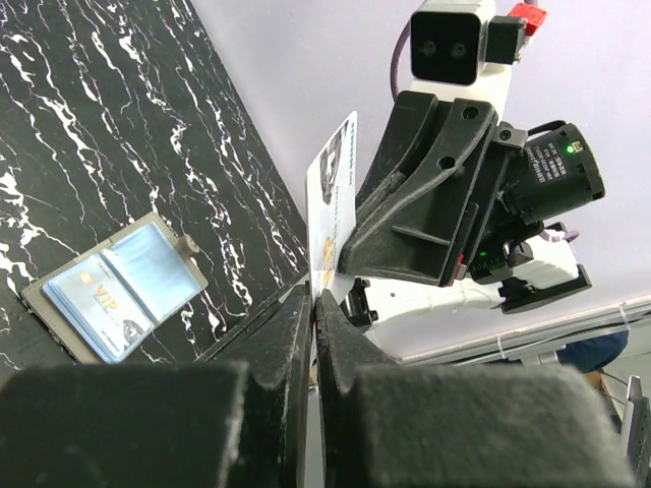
> Estimate the camera's range to the card holder at (105,300). Answer in cm. Just the number.
37.3
> The card holder at (105,300): how long? Answer in cm. Just the number.
15.6
> Ignore everything else; how wide is the card holder at (105,300)? Answer in cm. Just the number.
10.0
